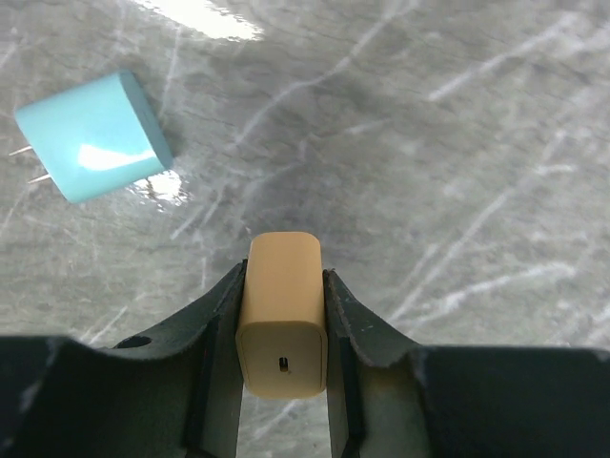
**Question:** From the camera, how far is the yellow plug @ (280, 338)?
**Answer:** 11.3 centimeters.

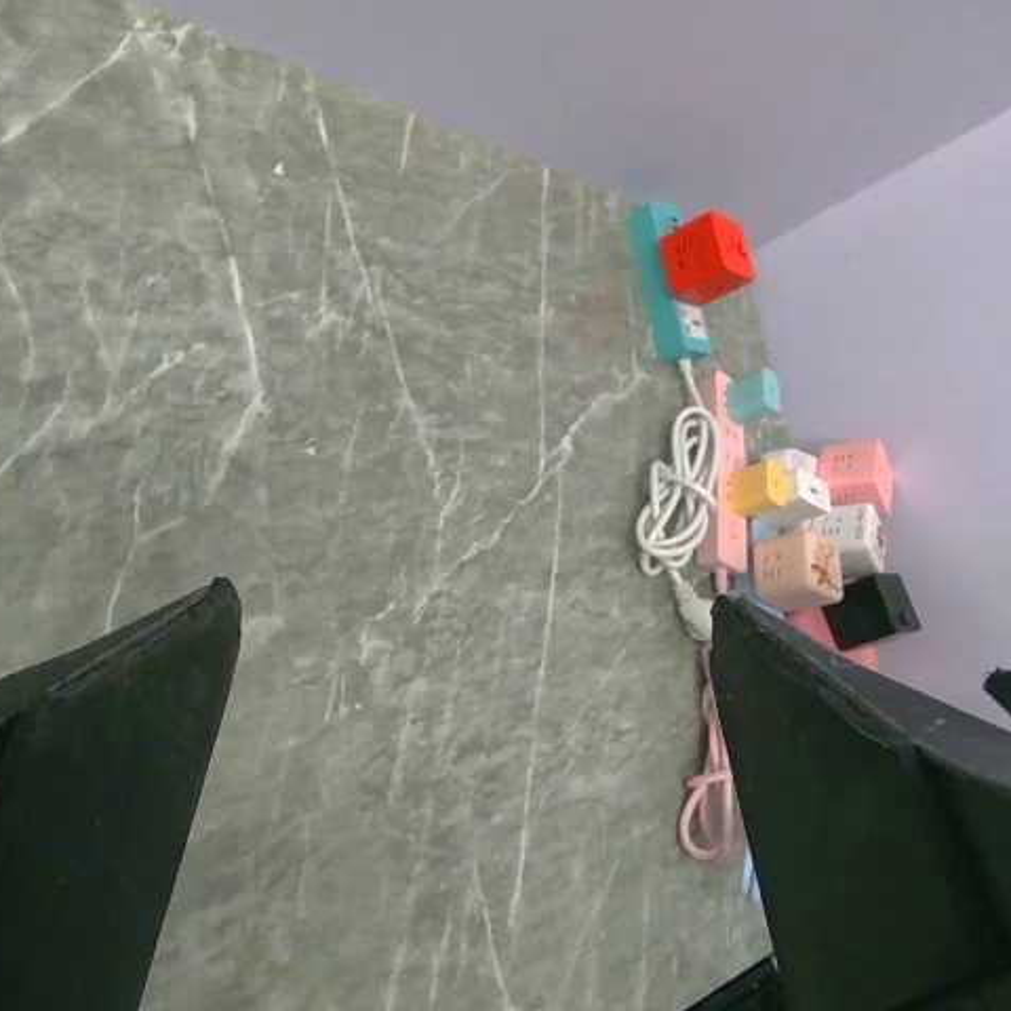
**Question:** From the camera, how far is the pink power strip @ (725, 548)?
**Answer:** 73.5 centimeters.

